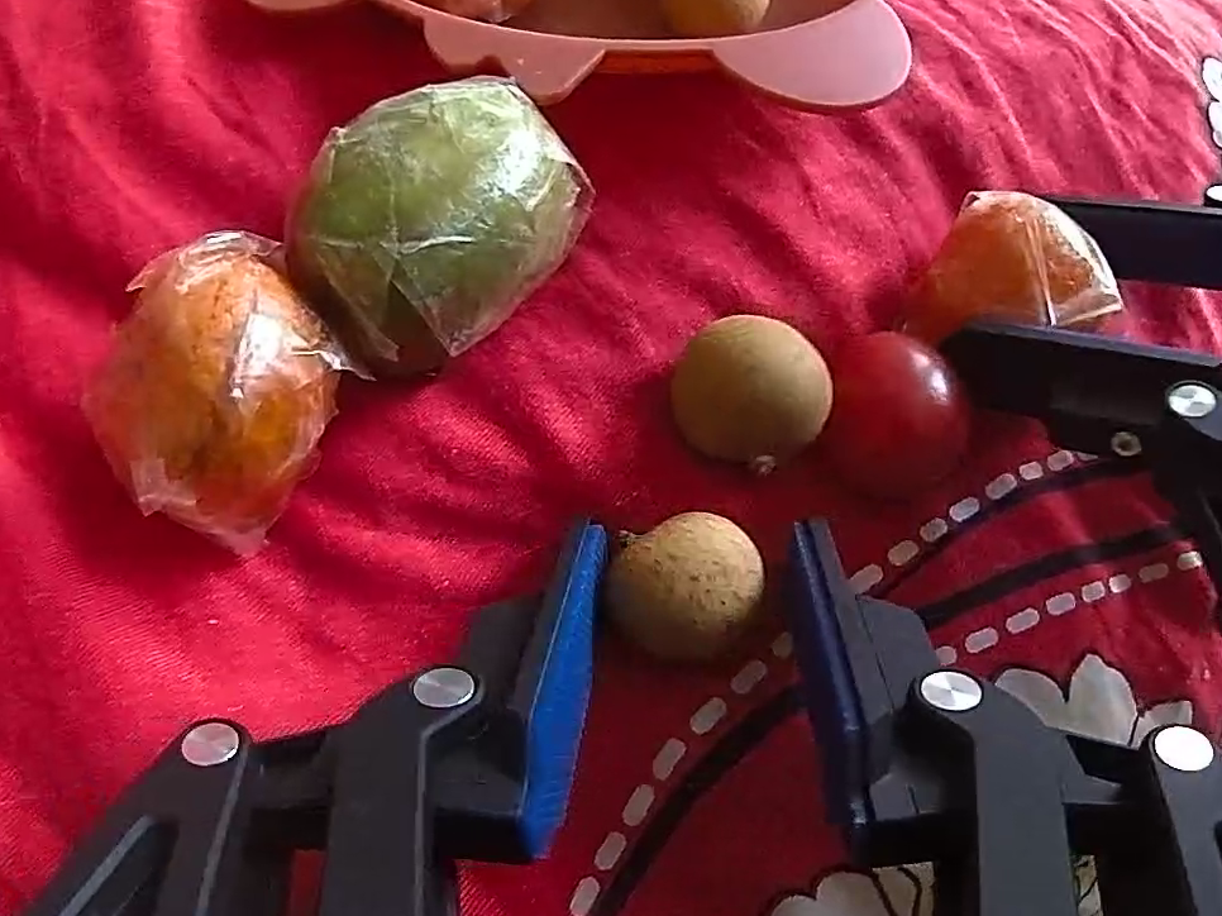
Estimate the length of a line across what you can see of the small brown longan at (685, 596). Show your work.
True span ~ 2.3 cm
Endpoints: (685, 513), (685, 664)
Span in the image = 664 - 513 = 151 px
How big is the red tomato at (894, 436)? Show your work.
True span ~ 2.8 cm
Endpoints: (885, 498), (909, 337)
Span in the image = sqrt((909 - 885)**2 + (498 - 337)**2) = 163 px
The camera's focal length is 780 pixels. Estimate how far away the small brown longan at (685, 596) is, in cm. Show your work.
Depth = focal length * true span / span in the image = 780 * 2.3 / 151 = 11.9 cm
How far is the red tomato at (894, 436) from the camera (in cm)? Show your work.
Depth = focal length * true span / span in the image = 780 * 2.8 / 163 = 13.4 cm
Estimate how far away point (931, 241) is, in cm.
15.8
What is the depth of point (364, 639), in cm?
10.5
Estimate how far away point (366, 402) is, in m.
0.12
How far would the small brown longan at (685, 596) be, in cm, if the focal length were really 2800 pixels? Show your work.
Depth = focal length * true span / span in the image = 2800 * 2.3 / 151 = 42.6 cm
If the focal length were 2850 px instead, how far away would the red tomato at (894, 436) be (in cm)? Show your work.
Depth = focal length * true span / span in the image = 2850 * 2.8 / 163 = 49.0 cm
